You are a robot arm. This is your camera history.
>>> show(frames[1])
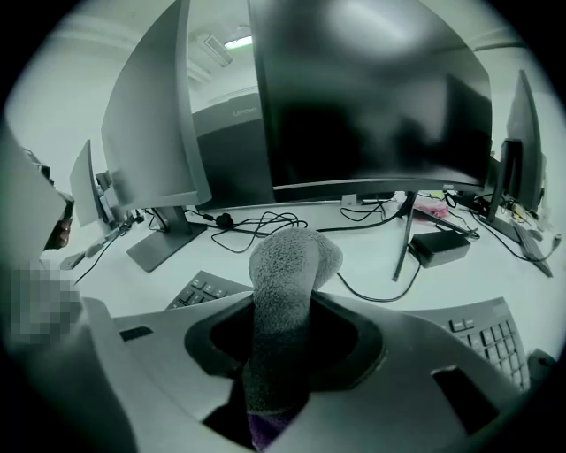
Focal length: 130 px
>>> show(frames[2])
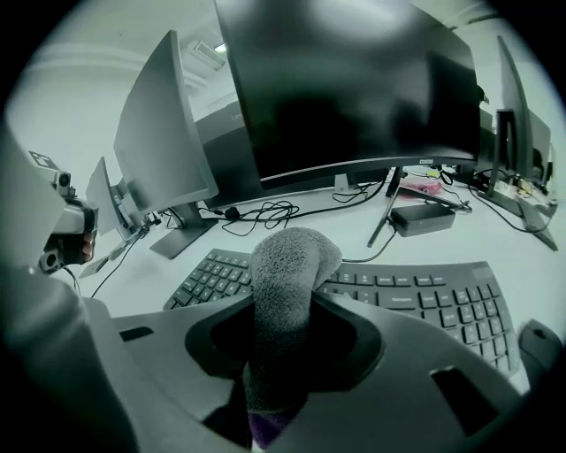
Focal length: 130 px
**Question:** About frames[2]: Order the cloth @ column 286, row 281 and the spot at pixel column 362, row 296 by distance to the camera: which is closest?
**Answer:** cloth @ column 286, row 281

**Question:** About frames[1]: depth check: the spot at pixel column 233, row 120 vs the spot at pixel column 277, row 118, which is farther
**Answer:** spot at pixel column 233, row 120

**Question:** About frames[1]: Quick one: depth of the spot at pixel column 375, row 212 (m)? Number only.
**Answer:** 0.305

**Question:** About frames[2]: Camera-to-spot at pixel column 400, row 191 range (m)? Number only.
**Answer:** 0.266

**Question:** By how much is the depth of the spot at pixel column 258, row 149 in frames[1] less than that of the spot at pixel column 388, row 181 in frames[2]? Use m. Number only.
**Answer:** 0.050

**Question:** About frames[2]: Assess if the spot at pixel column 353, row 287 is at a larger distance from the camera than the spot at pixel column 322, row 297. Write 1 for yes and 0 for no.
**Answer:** 1

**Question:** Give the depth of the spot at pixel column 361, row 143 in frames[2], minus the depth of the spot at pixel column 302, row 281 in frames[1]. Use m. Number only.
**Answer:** 0.075

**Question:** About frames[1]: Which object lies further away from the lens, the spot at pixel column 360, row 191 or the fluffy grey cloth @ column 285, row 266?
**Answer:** spot at pixel column 360, row 191

